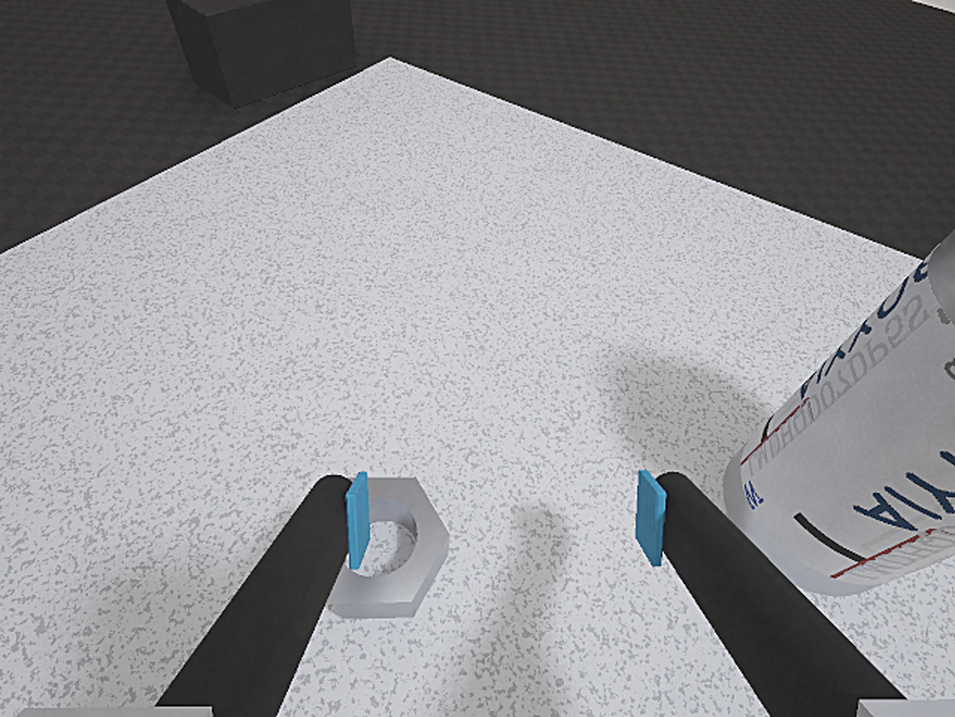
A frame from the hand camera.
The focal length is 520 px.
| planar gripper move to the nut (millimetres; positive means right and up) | [-25, -29] |
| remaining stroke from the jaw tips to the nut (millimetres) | 14 |
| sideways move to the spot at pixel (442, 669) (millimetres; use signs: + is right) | -17 |
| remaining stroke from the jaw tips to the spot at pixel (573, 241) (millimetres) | 167 |
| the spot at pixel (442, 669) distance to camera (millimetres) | 157 |
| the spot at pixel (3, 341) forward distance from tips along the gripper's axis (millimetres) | 93 |
